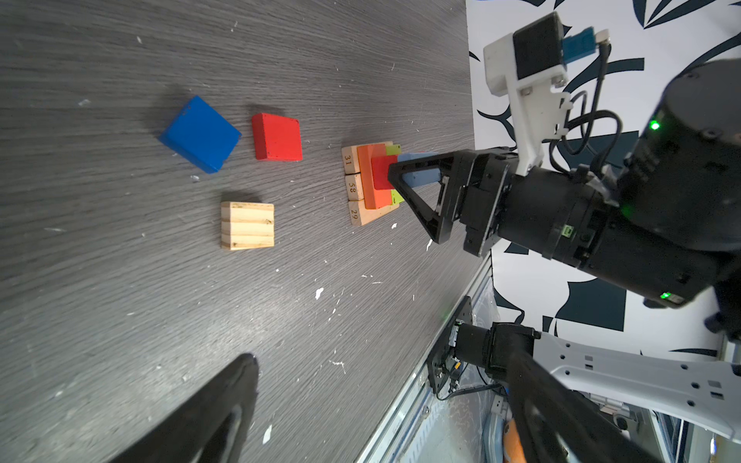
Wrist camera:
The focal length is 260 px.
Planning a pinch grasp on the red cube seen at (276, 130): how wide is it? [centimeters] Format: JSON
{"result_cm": 3.3}
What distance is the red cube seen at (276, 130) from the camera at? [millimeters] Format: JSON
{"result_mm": 186}
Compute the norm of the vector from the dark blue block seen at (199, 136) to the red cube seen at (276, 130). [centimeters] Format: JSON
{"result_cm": 5.0}
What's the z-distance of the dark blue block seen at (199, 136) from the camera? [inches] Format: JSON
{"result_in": 5.8}
